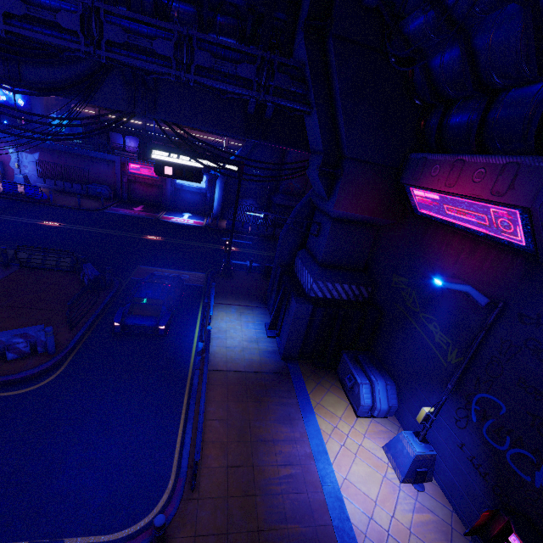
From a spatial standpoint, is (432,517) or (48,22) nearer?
(432,517)

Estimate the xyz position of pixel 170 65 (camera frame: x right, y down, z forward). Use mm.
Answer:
(-3119, -6382, 8422)

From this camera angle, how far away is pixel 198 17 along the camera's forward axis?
375 inches

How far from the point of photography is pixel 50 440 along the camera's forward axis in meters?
7.23

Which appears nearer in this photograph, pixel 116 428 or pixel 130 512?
pixel 130 512

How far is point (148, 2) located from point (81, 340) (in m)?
12.6

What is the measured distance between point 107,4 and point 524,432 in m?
15.2

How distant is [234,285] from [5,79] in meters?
13.2

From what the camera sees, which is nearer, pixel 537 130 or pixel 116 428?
pixel 537 130

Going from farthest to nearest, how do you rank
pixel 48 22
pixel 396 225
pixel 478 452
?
pixel 396 225, pixel 48 22, pixel 478 452

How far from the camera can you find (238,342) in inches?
479

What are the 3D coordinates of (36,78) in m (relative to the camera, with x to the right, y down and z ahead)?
(-9.36, -7.70, 10.83)

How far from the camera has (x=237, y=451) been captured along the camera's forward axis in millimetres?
7738

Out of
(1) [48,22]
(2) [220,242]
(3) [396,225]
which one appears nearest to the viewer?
(1) [48,22]

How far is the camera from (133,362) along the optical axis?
33.4 feet

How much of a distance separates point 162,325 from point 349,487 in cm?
800

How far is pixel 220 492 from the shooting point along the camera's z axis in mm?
6742

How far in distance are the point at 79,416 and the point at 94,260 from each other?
11543mm

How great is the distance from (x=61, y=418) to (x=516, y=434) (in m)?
11.8

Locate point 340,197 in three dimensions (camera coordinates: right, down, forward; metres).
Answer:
(2.47, -2.65, 9.69)

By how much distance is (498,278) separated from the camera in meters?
7.04

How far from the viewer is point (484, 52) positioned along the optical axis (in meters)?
6.02

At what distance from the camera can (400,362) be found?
10.1 metres
